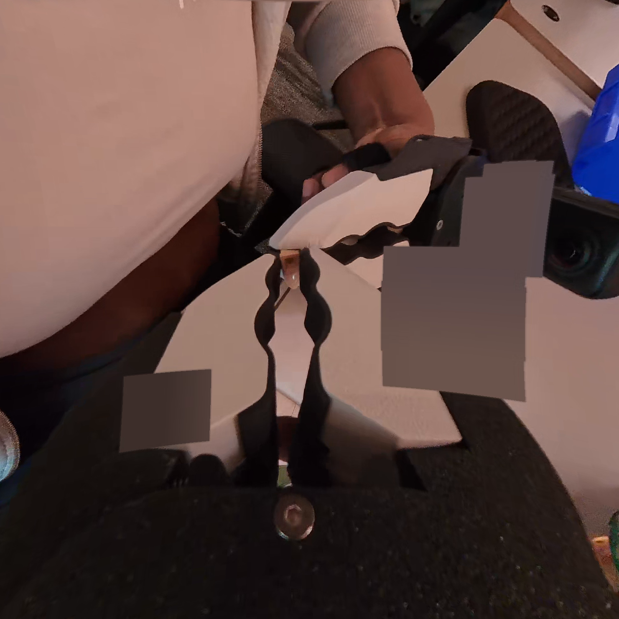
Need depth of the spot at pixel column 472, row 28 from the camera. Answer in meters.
It's roughly 0.718 m from the lens.
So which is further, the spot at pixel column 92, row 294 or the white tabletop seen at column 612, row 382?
The white tabletop seen at column 612, row 382 is the farther one.
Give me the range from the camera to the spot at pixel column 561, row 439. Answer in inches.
I'd estimate 12.1 in.
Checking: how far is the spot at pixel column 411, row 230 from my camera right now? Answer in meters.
About 0.200 m from the camera.
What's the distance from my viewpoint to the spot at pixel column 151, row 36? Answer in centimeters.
Roughly 11.9 cm from the viewpoint.
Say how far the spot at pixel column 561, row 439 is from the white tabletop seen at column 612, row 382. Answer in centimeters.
Somewhere around 9.7 cm.
